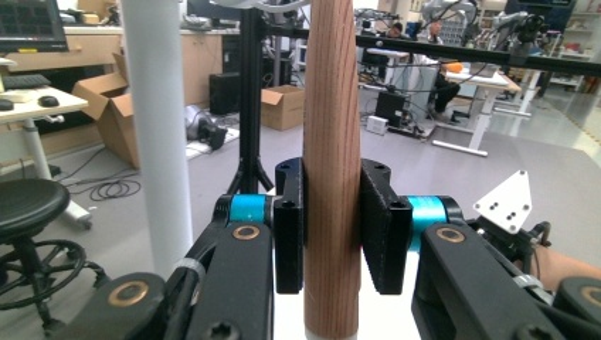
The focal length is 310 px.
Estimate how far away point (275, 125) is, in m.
3.08
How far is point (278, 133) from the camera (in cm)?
301.9
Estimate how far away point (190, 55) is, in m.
2.99
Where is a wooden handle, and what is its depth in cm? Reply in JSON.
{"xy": [330, 153], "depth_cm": 9.3}
